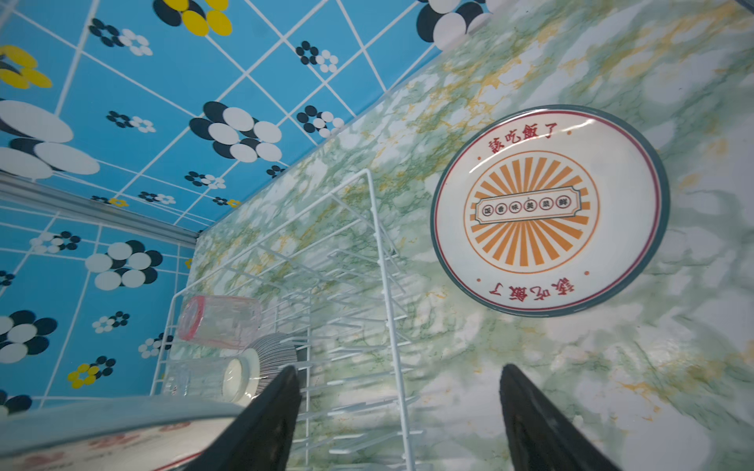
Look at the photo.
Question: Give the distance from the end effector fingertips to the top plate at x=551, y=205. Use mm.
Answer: My estimate: 231 millimeters.

